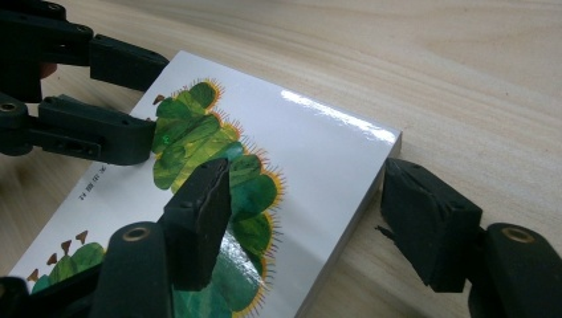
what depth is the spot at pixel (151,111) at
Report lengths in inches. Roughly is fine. about 6 inches
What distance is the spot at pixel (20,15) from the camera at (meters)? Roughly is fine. about 0.14 meters
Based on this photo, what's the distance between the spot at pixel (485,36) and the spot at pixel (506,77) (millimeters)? about 23 millimeters
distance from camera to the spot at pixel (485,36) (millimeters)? about 124 millimeters
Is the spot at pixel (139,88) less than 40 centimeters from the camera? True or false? true
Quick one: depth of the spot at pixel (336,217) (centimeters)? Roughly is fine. about 10 centimeters
